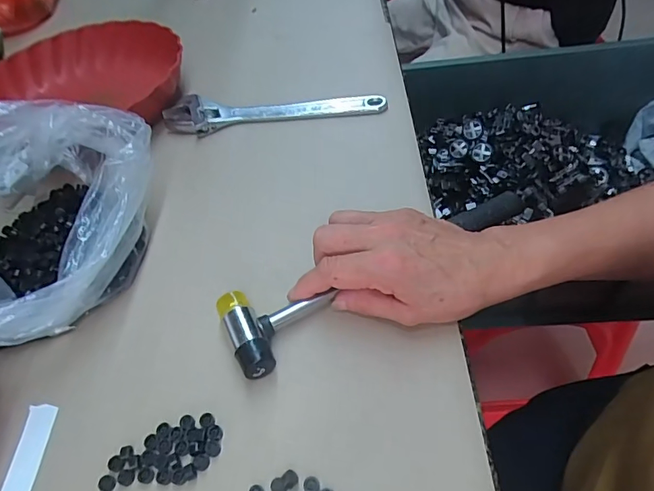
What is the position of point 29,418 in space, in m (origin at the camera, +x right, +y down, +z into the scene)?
(-0.203, 0.118, 0.315)

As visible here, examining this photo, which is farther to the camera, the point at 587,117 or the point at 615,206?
the point at 587,117

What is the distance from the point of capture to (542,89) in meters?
0.684

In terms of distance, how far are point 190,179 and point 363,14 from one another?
1.223ft

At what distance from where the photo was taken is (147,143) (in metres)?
0.410

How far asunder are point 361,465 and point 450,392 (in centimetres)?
7.1

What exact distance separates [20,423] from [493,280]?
33.2 centimetres

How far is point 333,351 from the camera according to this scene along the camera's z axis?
317 mm

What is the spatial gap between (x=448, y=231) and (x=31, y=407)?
0.314 m

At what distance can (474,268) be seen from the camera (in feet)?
0.985

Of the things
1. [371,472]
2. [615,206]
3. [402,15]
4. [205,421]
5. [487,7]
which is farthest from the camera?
[402,15]

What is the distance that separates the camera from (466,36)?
0.864m

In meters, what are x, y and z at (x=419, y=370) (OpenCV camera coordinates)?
(0.061, 0.082, 0.305)

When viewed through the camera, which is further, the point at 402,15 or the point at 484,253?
the point at 402,15

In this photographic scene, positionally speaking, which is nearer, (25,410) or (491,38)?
(25,410)

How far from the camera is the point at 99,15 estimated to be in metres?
0.832

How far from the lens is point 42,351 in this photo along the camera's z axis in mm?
346

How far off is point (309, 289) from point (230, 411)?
9.4 centimetres

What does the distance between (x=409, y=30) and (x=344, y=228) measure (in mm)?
874

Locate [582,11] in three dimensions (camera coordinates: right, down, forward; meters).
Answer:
(0.460, -0.423, 0.834)

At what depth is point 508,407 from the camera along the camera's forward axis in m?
0.821

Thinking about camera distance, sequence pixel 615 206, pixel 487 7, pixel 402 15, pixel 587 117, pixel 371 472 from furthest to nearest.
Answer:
pixel 402 15
pixel 487 7
pixel 587 117
pixel 615 206
pixel 371 472

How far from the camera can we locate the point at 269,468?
0.273 m
